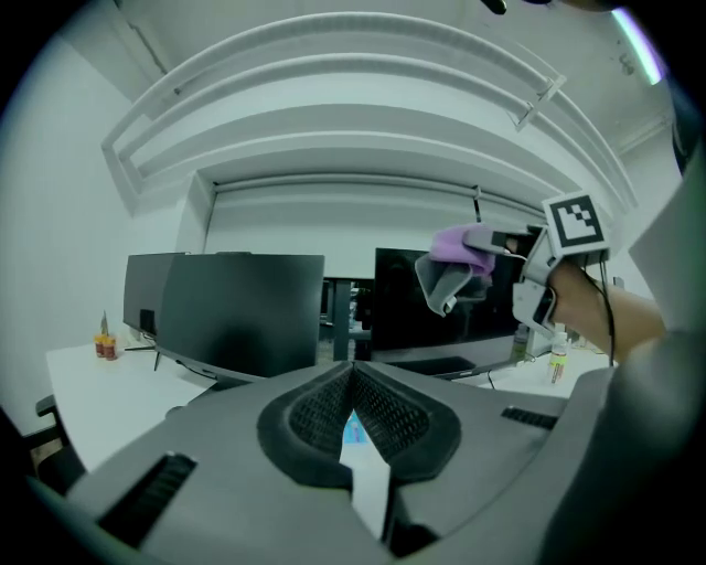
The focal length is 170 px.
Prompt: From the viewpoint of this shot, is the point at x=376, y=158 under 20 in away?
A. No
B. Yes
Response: A

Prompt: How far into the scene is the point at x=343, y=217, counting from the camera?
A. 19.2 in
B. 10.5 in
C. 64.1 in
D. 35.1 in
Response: D

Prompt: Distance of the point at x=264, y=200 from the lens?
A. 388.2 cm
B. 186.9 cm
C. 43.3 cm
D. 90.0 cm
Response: D

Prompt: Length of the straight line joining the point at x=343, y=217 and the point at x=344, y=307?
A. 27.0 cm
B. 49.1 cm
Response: B

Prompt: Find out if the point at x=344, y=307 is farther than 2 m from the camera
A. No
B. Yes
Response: A

